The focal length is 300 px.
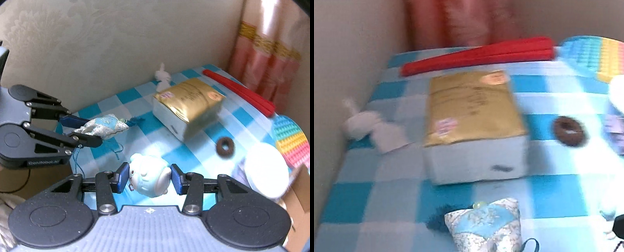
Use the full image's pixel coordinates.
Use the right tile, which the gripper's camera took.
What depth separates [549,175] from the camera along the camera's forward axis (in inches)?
12.16

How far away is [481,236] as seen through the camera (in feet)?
0.456

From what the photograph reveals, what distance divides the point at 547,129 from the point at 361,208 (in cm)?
23.9

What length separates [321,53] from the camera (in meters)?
0.317

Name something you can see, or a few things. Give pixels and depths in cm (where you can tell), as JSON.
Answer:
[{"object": "red folded fan", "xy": [477, 54], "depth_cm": 53.1}, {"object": "gold-topped tissue pack", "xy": [475, 128], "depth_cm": 28.1}, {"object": "brown hair ring", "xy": [570, 128]}, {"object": "blue checked tablecloth", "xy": [396, 208], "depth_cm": 28.8}, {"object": "crumpled white tissue", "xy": [367, 123], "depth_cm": 36.5}, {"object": "rainbow pop mat", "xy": [610, 54], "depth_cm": 54.0}]

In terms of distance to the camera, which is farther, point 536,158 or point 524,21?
point 524,21

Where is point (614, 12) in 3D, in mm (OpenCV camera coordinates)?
(611, -527, 1146)

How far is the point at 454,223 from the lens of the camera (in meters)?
0.157

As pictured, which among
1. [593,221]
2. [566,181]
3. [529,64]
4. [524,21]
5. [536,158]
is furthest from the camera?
[524,21]

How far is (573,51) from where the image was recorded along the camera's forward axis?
1.799 feet

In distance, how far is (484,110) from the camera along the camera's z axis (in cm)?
30.2

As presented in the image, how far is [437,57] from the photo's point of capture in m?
0.535

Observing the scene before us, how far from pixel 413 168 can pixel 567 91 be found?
26.1cm

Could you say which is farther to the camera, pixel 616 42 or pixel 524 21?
pixel 524 21

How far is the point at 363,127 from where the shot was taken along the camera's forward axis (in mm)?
363

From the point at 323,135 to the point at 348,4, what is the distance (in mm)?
194

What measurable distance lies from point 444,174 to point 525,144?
84 millimetres

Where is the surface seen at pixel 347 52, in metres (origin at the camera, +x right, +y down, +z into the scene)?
(-0.167, -0.108, 0.386)
